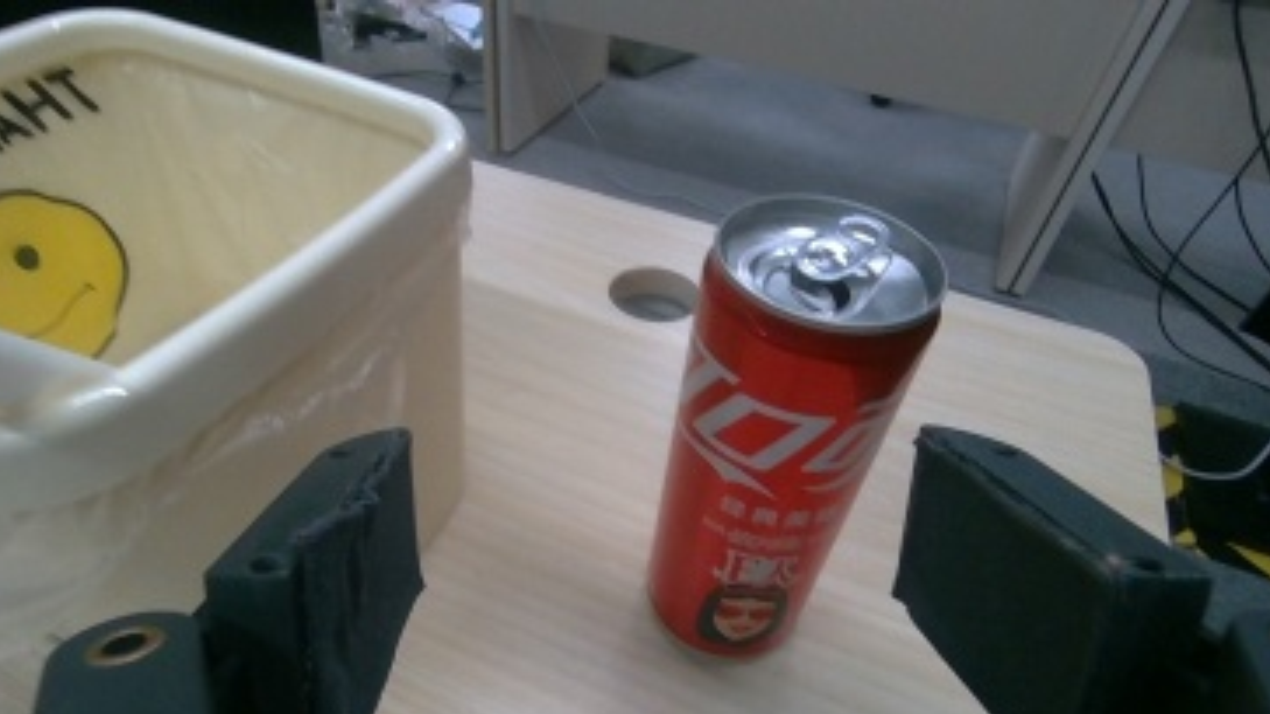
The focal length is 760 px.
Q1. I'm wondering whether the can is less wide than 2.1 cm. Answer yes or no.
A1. No

